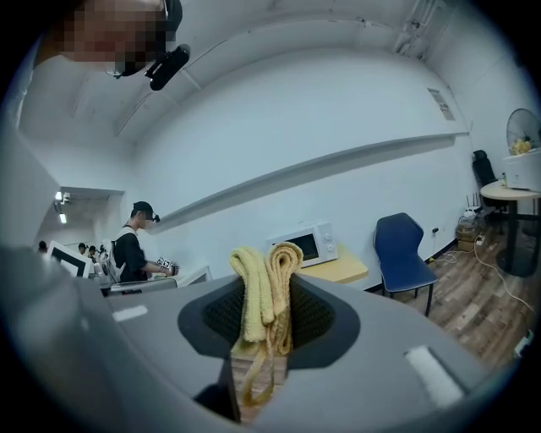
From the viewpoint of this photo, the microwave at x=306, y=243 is 0.809 metres away.
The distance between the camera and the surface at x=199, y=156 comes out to 1.248 metres.
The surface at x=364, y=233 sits 1.087 metres from the camera.
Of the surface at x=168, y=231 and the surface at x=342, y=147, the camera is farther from the surface at x=168, y=231.
